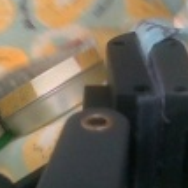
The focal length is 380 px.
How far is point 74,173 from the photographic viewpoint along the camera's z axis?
0.219 feet

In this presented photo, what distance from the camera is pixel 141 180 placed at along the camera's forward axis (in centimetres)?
9.4

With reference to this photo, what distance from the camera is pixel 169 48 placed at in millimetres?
117

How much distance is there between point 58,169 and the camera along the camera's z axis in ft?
0.222

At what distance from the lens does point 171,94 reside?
0.090m

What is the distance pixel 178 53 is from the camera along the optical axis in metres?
0.112

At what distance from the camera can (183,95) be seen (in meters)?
0.090

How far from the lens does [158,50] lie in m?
0.115

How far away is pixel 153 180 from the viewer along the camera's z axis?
95 mm
